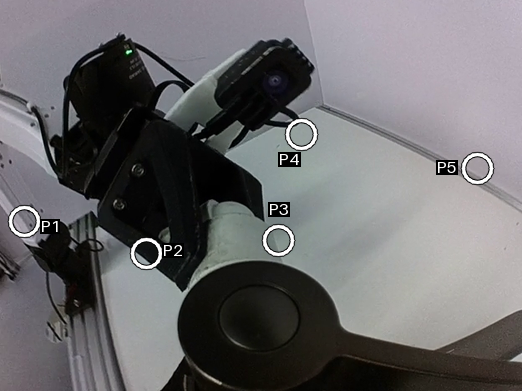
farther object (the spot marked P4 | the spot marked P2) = spot marked P4
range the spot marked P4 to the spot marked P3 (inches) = 14
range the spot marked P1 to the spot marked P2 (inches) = 18
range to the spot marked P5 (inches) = 19
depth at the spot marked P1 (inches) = 15
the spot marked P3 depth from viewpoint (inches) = 19
